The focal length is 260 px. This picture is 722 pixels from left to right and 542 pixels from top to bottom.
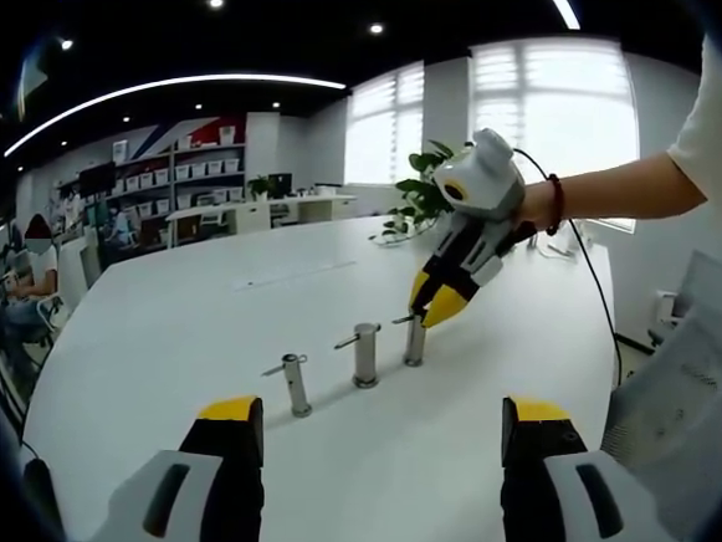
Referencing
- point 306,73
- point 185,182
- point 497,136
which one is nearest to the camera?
point 497,136

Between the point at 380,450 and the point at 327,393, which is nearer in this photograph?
the point at 380,450

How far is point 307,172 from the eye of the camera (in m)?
5.495

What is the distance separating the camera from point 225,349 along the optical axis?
0.970ft

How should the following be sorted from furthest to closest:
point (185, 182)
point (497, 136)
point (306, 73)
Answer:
point (185, 182) → point (306, 73) → point (497, 136)

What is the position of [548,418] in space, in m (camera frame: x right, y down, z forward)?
(0.072, 0.056, 0.071)

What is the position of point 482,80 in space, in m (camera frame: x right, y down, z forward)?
(1.265, -2.104, 2.076)

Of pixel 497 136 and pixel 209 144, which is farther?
pixel 209 144

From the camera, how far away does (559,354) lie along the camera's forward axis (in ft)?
0.895

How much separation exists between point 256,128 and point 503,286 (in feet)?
18.509

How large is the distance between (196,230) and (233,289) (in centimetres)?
454.5

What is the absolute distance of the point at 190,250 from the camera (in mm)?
795

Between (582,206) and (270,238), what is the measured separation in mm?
923

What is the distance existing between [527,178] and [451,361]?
247.1 cm

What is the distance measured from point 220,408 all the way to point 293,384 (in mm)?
120

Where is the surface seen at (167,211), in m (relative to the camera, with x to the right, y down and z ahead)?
(-3.616, -1.141, 3.841)

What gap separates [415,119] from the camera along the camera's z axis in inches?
118.64

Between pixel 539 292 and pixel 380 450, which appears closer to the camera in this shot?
pixel 380 450

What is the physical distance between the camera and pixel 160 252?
2.557 feet

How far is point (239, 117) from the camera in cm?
436.3

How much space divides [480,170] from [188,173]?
17.465 ft

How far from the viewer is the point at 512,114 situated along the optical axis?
195.8 centimetres

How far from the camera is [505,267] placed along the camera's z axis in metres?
0.633
